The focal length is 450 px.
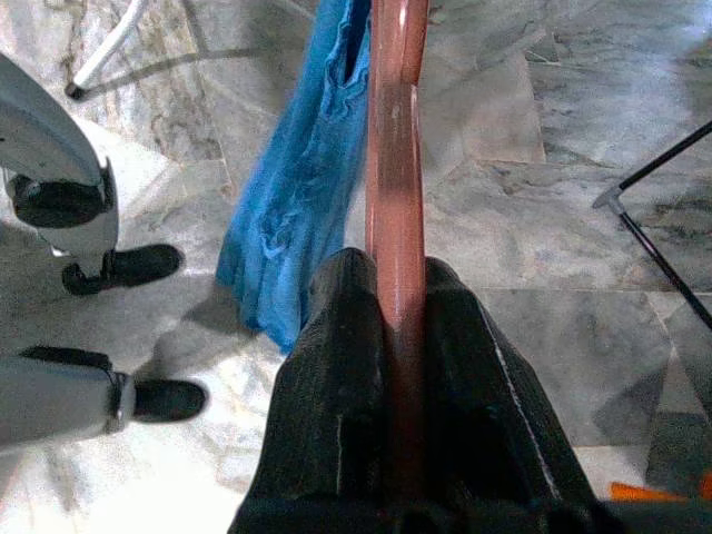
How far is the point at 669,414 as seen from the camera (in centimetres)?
84.6

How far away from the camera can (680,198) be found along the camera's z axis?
101.0 cm

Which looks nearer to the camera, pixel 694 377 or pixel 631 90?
pixel 694 377

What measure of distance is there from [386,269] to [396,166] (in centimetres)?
2.0

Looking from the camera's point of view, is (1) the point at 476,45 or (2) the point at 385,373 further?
(1) the point at 476,45

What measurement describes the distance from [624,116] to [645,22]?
324 mm

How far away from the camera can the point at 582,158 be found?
101.0 centimetres

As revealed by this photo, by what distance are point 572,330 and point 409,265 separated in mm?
912

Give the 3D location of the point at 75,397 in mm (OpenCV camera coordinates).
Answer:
(-246, 118, 398)

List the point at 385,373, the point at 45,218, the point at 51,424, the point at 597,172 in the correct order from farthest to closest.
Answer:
the point at 597,172 > the point at 45,218 > the point at 51,424 > the point at 385,373

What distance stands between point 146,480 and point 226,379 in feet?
0.61

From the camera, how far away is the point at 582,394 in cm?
83.7

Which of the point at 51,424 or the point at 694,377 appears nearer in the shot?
the point at 51,424

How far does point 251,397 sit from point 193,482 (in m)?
0.15

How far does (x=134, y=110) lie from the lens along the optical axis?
0.91 metres

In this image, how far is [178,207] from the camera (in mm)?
850

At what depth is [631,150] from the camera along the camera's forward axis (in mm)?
1035

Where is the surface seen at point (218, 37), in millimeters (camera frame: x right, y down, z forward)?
(-298, -498, 989)

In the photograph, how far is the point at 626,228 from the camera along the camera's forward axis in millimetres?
966

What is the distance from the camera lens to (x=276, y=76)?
3.197ft

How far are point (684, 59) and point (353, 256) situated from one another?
1459 millimetres

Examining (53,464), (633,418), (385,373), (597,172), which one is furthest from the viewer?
(597,172)

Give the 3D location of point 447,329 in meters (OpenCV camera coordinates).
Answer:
(0.014, 0.010, 0.067)
